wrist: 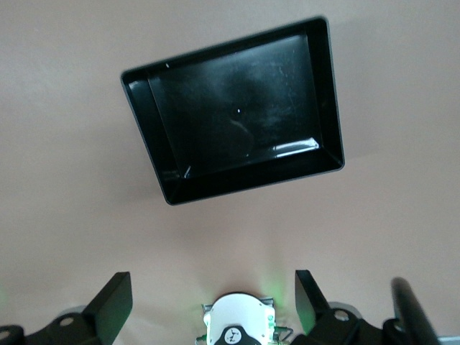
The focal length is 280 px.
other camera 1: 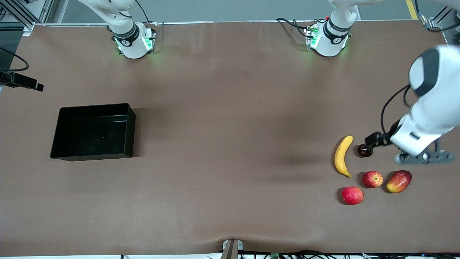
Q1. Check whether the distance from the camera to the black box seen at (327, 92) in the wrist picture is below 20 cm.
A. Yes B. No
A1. B

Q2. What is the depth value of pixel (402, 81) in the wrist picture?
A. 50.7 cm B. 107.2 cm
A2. A

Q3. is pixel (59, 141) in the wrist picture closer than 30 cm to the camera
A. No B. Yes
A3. A

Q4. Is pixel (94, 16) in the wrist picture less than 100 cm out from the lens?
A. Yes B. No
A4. A

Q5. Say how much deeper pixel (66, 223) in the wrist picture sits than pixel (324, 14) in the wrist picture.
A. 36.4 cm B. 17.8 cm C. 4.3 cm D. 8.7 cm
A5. B

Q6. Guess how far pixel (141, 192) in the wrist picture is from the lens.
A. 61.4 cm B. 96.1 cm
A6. A

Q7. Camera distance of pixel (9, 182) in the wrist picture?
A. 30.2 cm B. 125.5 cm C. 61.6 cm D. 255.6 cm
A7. C

